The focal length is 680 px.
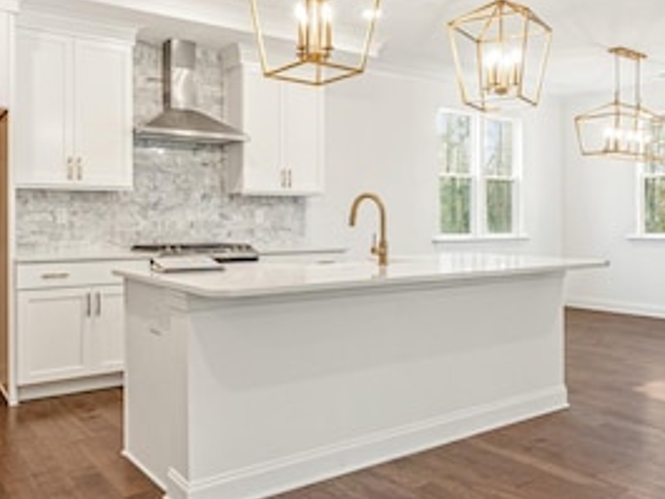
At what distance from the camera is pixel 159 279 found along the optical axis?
2727 millimetres

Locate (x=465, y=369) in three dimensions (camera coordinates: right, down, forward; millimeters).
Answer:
(690, 624, 3629)

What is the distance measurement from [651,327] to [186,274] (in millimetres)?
5768

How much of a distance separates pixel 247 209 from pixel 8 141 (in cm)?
209

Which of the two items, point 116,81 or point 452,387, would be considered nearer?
point 452,387

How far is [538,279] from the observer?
3993mm

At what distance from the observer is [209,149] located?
5.55m

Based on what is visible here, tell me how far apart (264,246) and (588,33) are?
3332 millimetres

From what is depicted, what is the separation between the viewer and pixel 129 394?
321 cm

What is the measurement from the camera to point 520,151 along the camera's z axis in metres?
8.36

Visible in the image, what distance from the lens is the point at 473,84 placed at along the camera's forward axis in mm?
7471

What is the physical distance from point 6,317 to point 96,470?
1.64 m

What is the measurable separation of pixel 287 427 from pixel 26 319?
214cm

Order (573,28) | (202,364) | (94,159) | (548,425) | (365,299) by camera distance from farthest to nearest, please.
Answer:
1. (573,28)
2. (94,159)
3. (548,425)
4. (365,299)
5. (202,364)

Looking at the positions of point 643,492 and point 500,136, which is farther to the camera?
point 500,136

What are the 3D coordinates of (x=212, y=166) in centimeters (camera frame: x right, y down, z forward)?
(-101, -70, 556)

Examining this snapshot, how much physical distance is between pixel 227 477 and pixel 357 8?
3.68 m

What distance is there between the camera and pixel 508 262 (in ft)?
12.7

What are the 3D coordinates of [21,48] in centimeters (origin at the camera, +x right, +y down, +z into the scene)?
(-205, -132, 432)

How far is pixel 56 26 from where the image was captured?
4445 mm

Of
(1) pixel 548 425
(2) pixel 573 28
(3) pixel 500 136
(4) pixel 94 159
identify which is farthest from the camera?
(3) pixel 500 136

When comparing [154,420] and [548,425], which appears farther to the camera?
[548,425]

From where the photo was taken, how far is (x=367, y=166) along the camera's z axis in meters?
6.75
